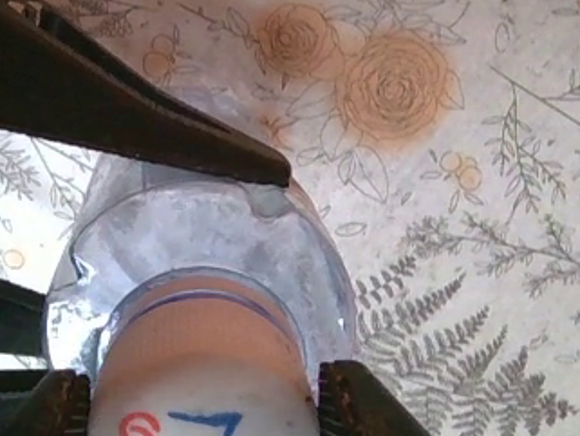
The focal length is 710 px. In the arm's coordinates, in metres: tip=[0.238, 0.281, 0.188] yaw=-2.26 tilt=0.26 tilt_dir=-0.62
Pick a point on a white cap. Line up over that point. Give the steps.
White cap: pixel (203, 427)
Spot straight below the gripper: (201, 399)
Gap right in the picture ≈ 0.001 m
Gap up in the picture ≈ 0.001 m
Picture right, in the arm's axes = (cos(yaw), sin(yaw)) = (cos(-2.26), sin(-2.26)) = (-0.636, -0.772)
Picture up, in the arm's axes = (-sin(yaw), cos(yaw)) = (0.772, -0.636)
Move = gap right * picture right + gap up * picture up = 0.001 * (-0.636, -0.772) + 0.001 * (0.772, -0.636) = (0.000, -0.001) m
Goal = tip + move = (0.238, 0.281) + (0.000, -0.001) = (0.238, 0.280) m
Length of the move = sqrt(0.000^2 + (-0.001)^2) = 0.001 m
Lined up already (within 0.02 m)? 0.001 < 0.02, so yes
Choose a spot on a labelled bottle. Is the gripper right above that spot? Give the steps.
Labelled bottle: pixel (203, 292)
Spot straight below the gripper: (201, 399)
Gap right in the picture ≈ 0.000 m
Gap up in the picture ≈ 0.013 m
Picture right, in the arm's axes = (cos(yaw), sin(yaw)) = (cos(-2.26), sin(-2.26)) = (-0.636, -0.772)
Picture up, in the arm's axes = (-sin(yaw), cos(yaw)) = (0.772, -0.636)
Move = gap right * picture right + gap up * picture up = 0.000 * (-0.636, -0.772) + 0.013 * (0.772, -0.636) = (0.010, -0.008) m
Goal = tip + move = (0.238, 0.281) + (0.010, -0.008) = (0.248, 0.273) m
Length of the move = sqrt(0.010^2 + (-0.008)^2) = 0.013 m
Lined up (within 0.02 m)? 0.013 < 0.02, so yes
